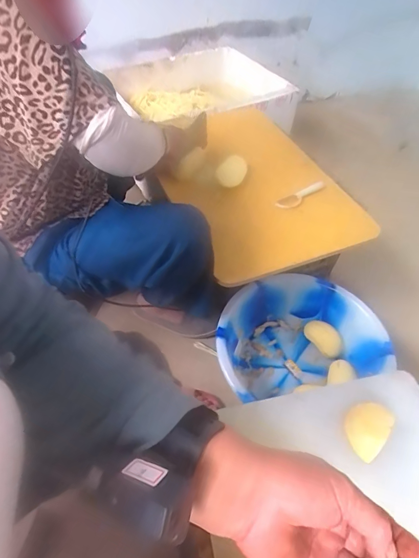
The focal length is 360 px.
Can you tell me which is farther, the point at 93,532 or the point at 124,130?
the point at 93,532

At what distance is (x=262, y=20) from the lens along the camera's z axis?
130.9 cm

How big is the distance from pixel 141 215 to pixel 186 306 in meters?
0.280

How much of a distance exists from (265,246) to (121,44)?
39.15 inches

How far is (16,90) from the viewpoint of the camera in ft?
1.435

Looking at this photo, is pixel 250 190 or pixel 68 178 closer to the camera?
pixel 68 178

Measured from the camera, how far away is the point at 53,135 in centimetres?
46.1

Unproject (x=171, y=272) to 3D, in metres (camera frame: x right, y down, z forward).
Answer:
(-0.067, -0.011, 0.629)

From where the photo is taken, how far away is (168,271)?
62.7cm

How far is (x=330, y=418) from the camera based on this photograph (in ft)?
1.698

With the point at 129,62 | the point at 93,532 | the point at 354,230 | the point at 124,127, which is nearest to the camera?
the point at 124,127

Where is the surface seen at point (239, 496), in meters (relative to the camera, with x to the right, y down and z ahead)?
(0.019, 0.135, 0.225)

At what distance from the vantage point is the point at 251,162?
0.926 m

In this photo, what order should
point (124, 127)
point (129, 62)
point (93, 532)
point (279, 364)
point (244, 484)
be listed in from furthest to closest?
point (129, 62) > point (279, 364) > point (93, 532) > point (124, 127) > point (244, 484)

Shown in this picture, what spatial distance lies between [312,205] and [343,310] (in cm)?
26.1

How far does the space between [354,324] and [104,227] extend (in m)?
0.599

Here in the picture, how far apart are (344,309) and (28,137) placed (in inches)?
28.45

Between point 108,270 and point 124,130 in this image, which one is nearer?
point 124,130

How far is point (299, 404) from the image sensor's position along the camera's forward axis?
0.535 m

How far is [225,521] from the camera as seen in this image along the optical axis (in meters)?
0.226

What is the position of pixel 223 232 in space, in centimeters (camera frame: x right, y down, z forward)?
(3.5, -11.9, 91.3)

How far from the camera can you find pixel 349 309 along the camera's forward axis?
2.772 feet

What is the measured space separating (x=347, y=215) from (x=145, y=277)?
0.470 m
